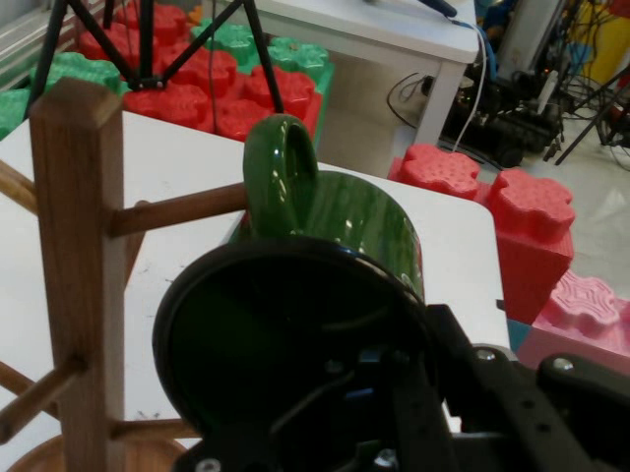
Determine whether the mug tree at [74, 246] is positioned farther from the camera than the point at [536, 81].
No
If you measured straight from the mug tree at [74, 246] to the point at [536, 81] with a ruler, what would you get?
Approx. 2.22 m
For this photo, is the point at [445, 94] or the point at [604, 232] closer to the camera?
The point at [445, 94]
Between the point at [250, 124] and the point at [445, 94], what's the distance?
Approx. 0.52 m
